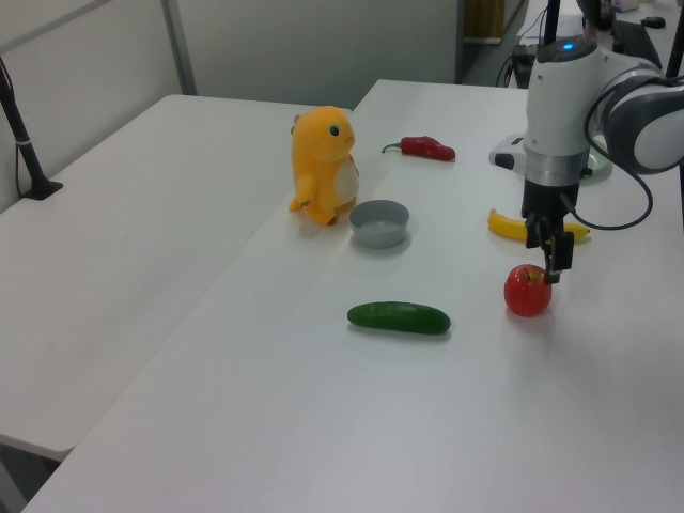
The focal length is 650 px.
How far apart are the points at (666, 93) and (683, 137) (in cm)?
5.4
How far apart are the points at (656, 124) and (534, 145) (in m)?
0.164
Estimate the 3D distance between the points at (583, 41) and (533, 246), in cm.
35.2
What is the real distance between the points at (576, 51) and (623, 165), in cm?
14.9
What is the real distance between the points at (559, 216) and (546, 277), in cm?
10.3
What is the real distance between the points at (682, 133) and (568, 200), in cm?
19.5
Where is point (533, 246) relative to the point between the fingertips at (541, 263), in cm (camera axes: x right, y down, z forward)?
-0.2, -2.7, 3.4
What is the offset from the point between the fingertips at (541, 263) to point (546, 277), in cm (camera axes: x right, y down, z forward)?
-0.7, 2.0, -4.8
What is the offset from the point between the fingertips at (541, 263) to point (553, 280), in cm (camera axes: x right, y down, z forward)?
0.2, 2.5, -5.0
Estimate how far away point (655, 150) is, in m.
0.747
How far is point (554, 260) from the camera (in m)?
0.926
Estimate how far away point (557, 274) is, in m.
0.964
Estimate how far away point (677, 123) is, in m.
0.733
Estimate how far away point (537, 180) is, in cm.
89.1
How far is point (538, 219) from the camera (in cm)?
97.6
